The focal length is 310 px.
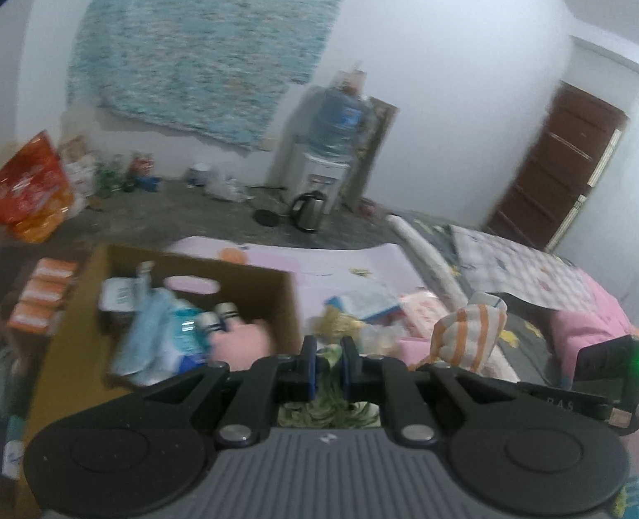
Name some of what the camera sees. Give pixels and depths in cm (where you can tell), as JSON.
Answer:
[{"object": "open cardboard box", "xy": [285, 297], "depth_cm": 42.5}, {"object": "water dispenser", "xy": [324, 171]}, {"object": "kettle", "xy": [308, 212], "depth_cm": 170.2}, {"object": "brown door", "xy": [560, 166], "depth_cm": 215.3}, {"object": "green-and-white patterned cloth", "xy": [331, 415], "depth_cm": 12.1}, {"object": "pink mat", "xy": [324, 262], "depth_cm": 72.6}]

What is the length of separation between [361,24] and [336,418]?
6.593 feet

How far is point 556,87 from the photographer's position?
2.06m

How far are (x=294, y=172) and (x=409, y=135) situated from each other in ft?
2.91

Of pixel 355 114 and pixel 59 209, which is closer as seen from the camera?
pixel 59 209

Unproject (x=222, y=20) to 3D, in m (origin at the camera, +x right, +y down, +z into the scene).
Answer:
(-0.515, -1.272, 1.218)

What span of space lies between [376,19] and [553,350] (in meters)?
1.93

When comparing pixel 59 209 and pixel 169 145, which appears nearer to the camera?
pixel 59 209

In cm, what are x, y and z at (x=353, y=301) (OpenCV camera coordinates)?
(6.5, 8.0, 59.6)

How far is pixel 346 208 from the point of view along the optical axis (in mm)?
2162

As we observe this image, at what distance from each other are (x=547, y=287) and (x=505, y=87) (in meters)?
2.05

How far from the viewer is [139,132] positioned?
1.46 metres

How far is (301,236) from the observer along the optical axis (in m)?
1.69

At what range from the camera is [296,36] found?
1408mm

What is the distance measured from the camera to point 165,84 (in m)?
1.33

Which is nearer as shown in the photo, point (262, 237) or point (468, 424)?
point (468, 424)

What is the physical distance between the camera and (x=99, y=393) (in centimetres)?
30.6

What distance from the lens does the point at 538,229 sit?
94.26 inches
